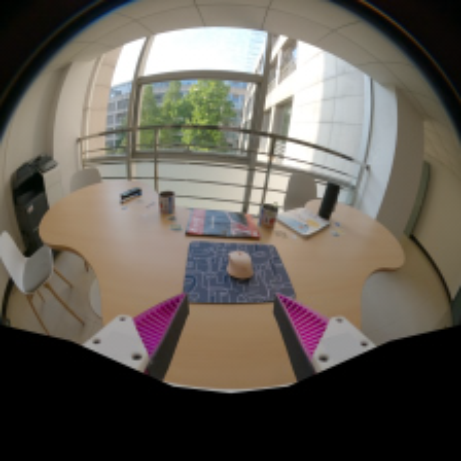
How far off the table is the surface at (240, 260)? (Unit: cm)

4.6 cm

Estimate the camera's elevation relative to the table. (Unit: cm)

37.4 cm

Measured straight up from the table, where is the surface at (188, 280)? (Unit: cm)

0.0 cm

